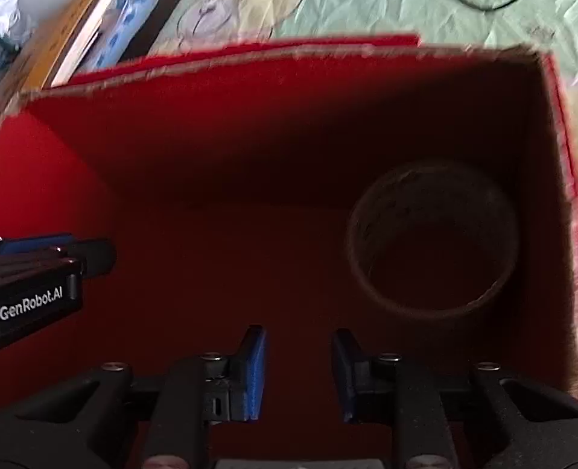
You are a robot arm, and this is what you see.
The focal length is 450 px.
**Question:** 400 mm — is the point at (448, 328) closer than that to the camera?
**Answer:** Yes.

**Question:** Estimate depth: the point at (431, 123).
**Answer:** 19.4 cm.

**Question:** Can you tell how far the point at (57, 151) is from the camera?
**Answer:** 27.0 cm.

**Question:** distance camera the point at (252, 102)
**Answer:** 20.7 cm.

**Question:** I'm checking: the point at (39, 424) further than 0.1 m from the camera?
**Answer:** No.

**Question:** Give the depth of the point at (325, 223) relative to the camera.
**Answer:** 27.9 cm.

